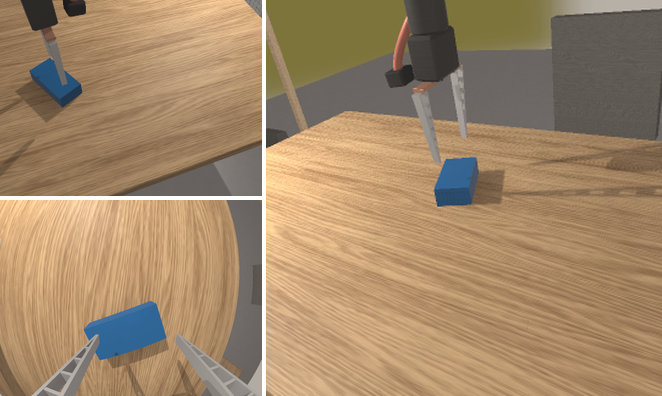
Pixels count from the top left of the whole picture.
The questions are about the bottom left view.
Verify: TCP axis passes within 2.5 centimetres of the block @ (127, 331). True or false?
true
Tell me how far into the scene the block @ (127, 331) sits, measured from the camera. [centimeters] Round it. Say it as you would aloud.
fifteen centimetres
